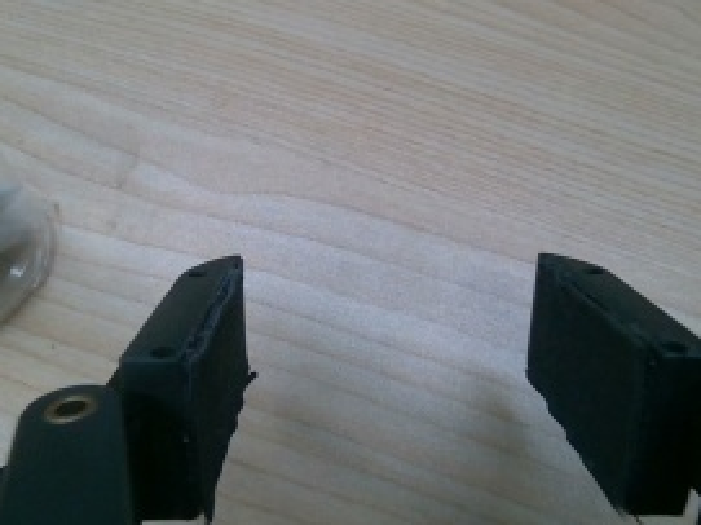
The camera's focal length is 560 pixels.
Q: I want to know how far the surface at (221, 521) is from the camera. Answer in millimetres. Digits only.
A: 108
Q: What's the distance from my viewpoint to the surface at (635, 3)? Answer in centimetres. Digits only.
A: 17.5
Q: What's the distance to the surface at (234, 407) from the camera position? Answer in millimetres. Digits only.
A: 88
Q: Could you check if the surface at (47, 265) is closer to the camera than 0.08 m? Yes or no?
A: No.
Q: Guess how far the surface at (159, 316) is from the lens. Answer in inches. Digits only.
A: 3.0
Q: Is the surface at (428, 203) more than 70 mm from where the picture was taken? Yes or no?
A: Yes.
